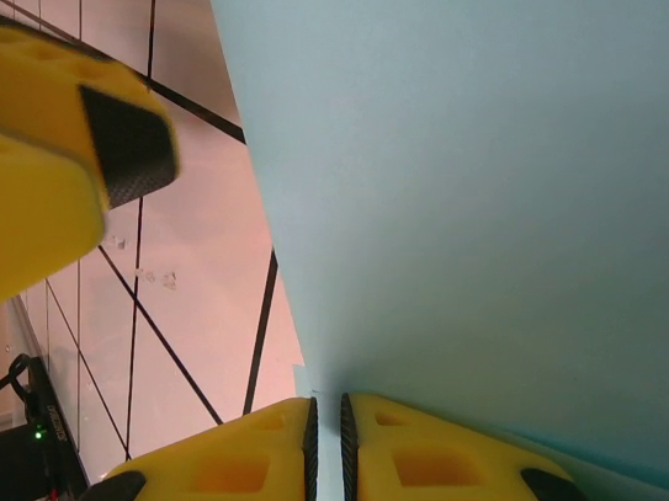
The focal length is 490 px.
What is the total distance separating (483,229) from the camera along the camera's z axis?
79 millimetres

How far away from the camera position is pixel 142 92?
111 millimetres

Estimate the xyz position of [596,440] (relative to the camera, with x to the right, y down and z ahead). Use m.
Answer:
(0.037, 0.027, 0.070)

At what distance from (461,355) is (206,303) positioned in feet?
0.35

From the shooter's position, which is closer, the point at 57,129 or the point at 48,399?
the point at 57,129

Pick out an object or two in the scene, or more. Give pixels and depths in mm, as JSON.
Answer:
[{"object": "paper", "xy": [482, 187], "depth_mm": 79}]

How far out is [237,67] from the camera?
137 millimetres

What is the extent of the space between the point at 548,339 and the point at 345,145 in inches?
2.23

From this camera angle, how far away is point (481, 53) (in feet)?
0.25

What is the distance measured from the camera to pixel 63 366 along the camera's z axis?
1.251ft

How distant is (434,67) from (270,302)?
7.9cm

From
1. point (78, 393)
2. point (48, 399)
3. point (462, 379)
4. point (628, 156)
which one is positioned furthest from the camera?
point (48, 399)

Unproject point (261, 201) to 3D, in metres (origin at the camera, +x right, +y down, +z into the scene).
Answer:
(-0.020, -0.014, 0.135)

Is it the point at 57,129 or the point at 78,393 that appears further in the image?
the point at 78,393

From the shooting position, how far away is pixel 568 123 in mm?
67

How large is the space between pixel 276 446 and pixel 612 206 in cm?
5.7

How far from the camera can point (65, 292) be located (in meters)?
0.34

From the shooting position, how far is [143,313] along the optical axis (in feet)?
0.73
